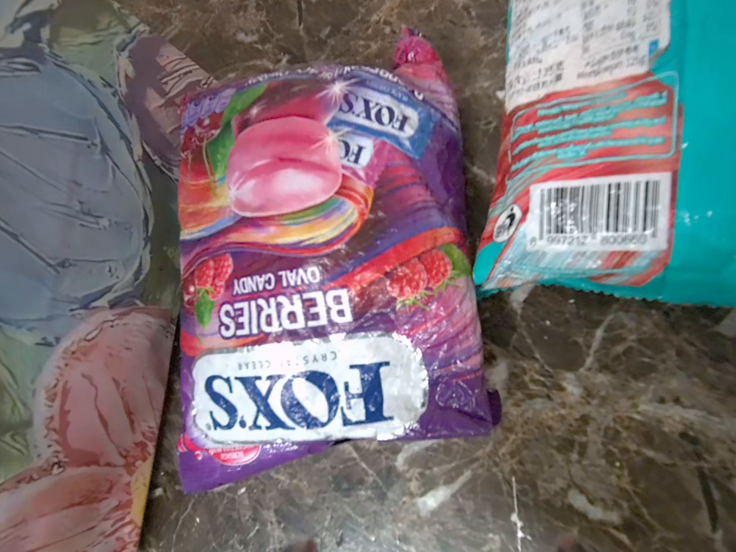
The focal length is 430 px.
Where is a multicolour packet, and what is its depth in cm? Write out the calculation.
Pixel: (331, 335)
Edges: (289, 72), (338, 439)
Apparent size = √((338 - 289)² + (439 - 72)²) = 370 px
Real size ≈ 12.0 cm
Depth = focal length × real size / apparent size = 430 × 12.0 / 370 = 13.9 cm
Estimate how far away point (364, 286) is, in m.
0.140
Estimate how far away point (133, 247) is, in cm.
17.5
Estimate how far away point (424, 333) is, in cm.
13.8
